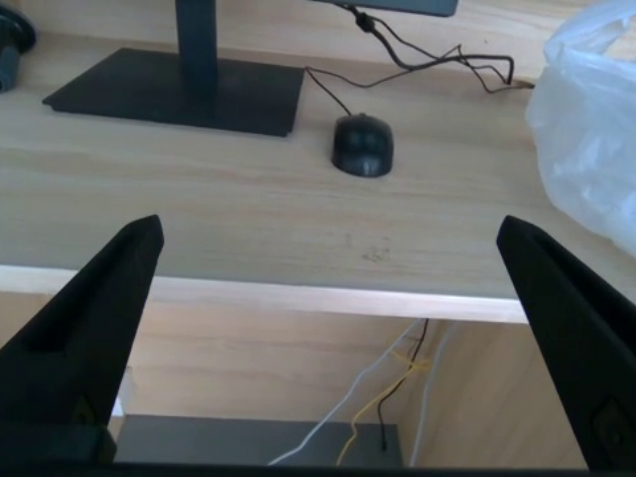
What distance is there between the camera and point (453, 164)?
381 mm

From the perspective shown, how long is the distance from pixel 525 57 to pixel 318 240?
56.7 centimetres

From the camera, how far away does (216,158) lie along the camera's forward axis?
341 mm

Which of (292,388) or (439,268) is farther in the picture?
(292,388)

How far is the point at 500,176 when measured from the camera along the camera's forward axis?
0.37m

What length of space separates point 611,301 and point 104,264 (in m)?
0.11

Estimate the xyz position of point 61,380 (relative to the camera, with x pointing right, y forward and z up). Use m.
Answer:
(-0.045, 0.072, -0.025)

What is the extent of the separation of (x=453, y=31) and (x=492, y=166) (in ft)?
1.11

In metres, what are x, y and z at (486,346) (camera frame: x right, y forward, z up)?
(0.283, 0.730, -0.182)

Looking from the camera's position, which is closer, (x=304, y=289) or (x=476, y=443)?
(x=304, y=289)

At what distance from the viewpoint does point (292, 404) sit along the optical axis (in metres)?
1.07

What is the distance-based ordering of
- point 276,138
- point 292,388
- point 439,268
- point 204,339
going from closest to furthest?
point 439,268
point 276,138
point 204,339
point 292,388

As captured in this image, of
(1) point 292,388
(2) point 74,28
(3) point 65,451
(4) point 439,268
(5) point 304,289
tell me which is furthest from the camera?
(1) point 292,388

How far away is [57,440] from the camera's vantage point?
0.06 meters

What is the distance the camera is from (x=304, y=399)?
1055 millimetres

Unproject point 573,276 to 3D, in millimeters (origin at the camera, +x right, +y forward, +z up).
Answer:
(61, 105, -9)

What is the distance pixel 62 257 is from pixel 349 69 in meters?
0.47

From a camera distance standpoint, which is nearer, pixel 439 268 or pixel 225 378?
pixel 439 268

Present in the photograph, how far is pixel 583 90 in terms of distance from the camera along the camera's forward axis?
1.024ft

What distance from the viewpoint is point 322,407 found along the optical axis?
1.08m

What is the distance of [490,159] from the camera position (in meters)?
0.40

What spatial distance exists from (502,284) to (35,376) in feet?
0.78

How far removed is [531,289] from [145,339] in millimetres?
931
